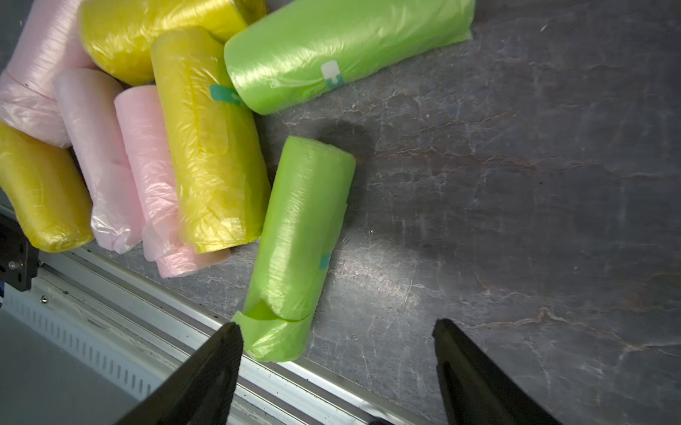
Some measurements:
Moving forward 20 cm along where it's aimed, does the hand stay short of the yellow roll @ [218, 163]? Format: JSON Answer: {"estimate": false}
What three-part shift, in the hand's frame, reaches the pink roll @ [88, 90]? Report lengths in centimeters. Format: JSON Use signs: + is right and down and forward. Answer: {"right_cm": -19.9, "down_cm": -8.0, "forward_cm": 14.4}
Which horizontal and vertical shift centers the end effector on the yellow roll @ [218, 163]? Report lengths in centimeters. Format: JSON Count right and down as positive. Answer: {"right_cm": -7.7, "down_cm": -4.2}
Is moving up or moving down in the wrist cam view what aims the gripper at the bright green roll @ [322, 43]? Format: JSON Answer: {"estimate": "up"}
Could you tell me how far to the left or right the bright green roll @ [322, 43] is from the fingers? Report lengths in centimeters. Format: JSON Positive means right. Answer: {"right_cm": -0.9}
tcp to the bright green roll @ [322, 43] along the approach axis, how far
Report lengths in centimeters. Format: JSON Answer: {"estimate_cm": 10.0}
